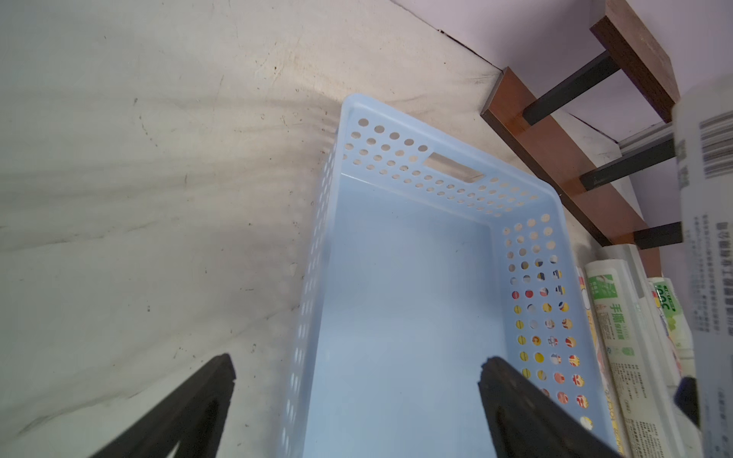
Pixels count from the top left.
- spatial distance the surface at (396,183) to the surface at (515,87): 0.368m
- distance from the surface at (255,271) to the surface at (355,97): 0.150m
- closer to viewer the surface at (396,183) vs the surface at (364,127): the surface at (364,127)
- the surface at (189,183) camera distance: 0.206m
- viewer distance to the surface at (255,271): 0.206m
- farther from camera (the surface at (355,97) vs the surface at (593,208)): the surface at (593,208)
